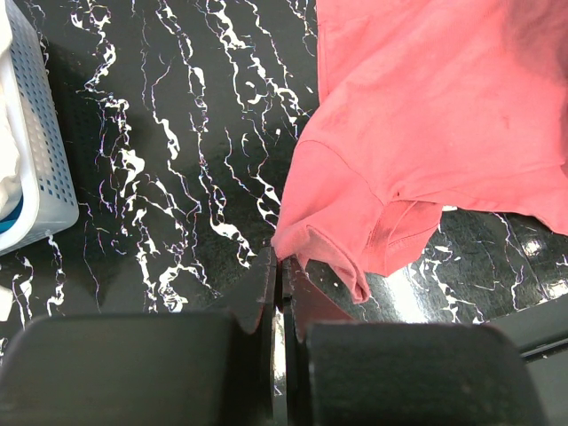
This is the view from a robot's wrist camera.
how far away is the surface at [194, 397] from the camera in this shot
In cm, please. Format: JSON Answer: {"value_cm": 3.0}
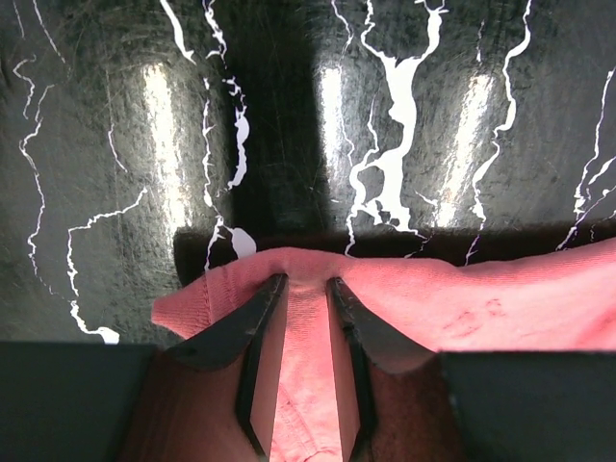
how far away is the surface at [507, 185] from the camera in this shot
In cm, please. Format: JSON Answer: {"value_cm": 14.1}
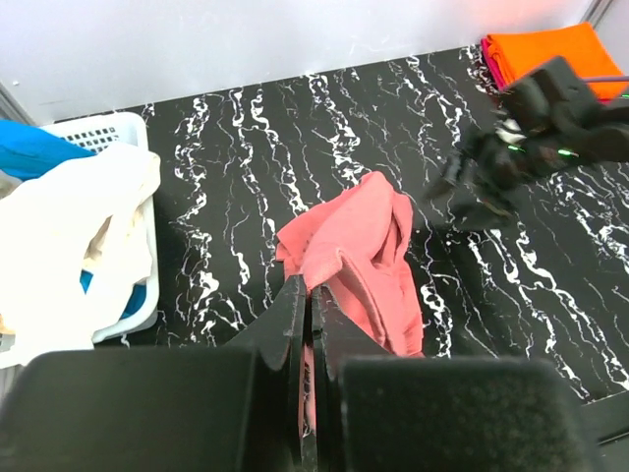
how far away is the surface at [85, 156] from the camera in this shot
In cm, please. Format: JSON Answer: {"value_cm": 56.7}
